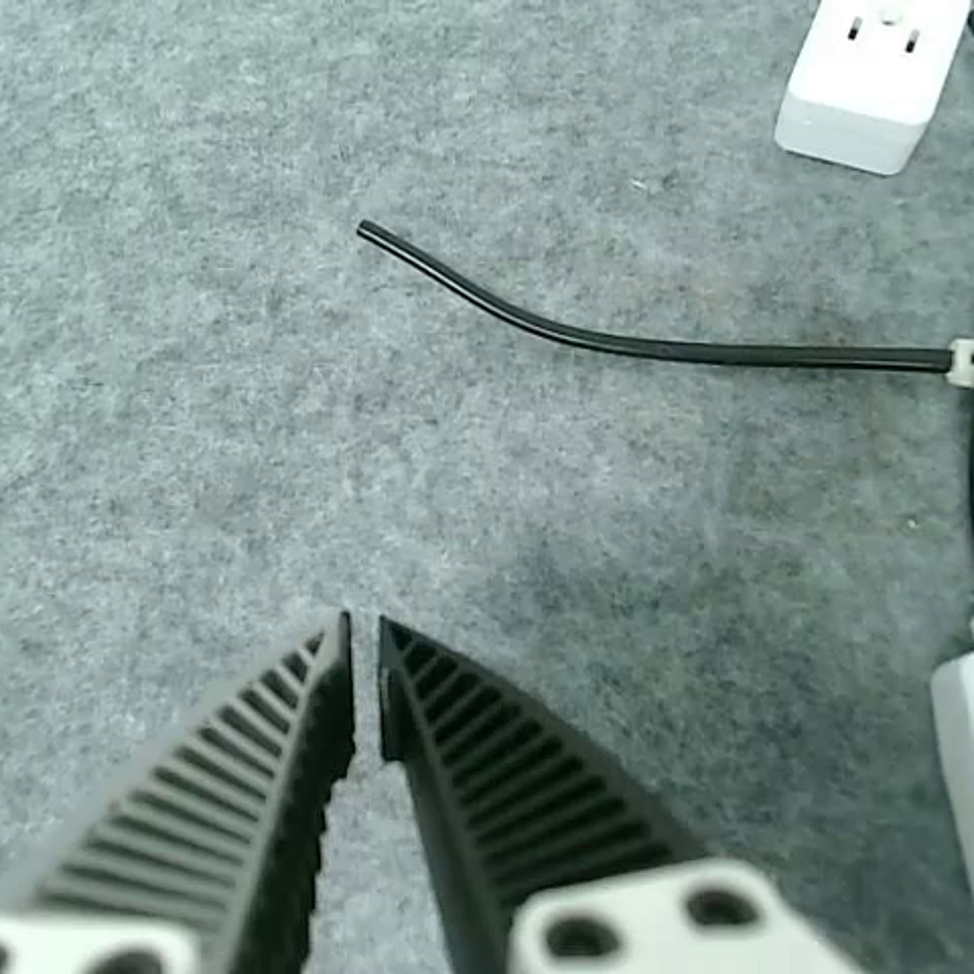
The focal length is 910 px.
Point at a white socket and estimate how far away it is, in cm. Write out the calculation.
Location: (871, 78)
Edges: (801, 50), (939, 96)
Size in the image = sqrt((939 - 801)**2 + (96 - 50)**2) = 145 px
Actual size ~ 3.0 cm
Distance = focal length * actual size / size in the image = 910 * 3.0 / 145 = 18.8 cm
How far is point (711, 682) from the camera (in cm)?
17.6
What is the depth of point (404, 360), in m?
0.208
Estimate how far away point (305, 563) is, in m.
0.195
